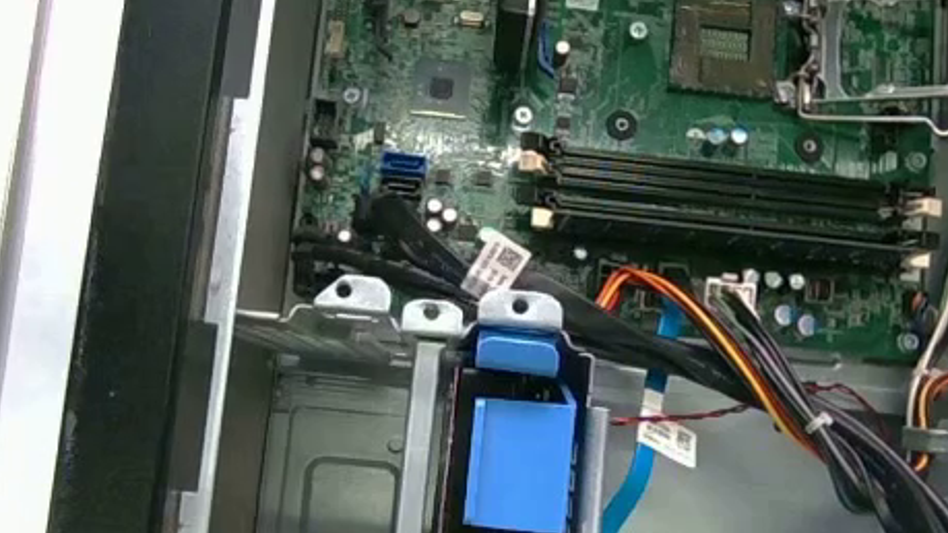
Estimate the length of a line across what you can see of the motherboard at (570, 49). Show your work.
True size: about 23.2 cm
Opposite edges: (322, 19), (931, 94)
Size in the image = sqrt((931 - 322)^2 + (94 - 19)^2) = 614 px
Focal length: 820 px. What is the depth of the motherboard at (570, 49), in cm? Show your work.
Distance = focal length * true size / size in the image = 820 * 23.2 / 614 = 31.0 cm
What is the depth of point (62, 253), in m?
0.325
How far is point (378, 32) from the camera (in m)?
0.318
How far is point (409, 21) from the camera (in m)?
0.316
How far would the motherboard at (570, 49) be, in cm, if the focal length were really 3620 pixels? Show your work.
Distance = focal length * true size / size in the image = 3620 * 23.2 / 614 = 136.8 cm
